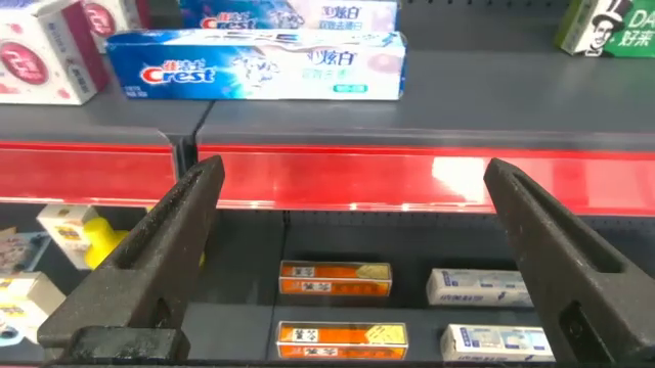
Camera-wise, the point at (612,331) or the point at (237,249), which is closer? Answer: The point at (612,331).
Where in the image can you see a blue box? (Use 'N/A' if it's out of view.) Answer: (256,62)
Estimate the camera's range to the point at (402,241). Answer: About 60.2 cm.
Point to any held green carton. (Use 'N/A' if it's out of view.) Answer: N/A
